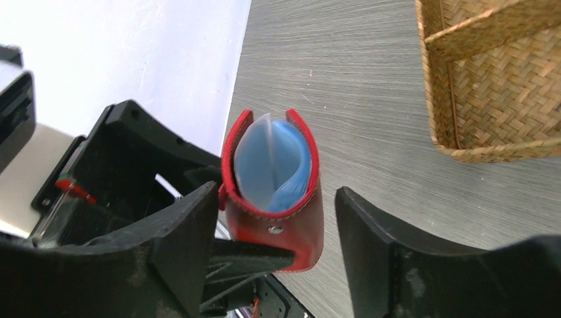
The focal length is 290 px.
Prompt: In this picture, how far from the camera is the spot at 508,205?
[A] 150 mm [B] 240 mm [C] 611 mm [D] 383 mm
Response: [B] 240 mm

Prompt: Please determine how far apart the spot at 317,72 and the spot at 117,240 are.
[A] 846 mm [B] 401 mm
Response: [B] 401 mm

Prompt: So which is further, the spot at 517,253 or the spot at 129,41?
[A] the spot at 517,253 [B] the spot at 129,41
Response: [B] the spot at 129,41

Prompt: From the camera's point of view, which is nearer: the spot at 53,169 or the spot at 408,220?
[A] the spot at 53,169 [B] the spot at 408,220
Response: [A] the spot at 53,169

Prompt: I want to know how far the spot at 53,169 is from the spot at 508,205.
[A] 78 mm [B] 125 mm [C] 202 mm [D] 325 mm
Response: [D] 325 mm

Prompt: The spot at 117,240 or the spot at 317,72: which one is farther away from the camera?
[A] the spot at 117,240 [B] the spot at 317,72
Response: [B] the spot at 317,72

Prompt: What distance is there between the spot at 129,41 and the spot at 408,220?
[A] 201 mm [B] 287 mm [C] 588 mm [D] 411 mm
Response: [C] 588 mm

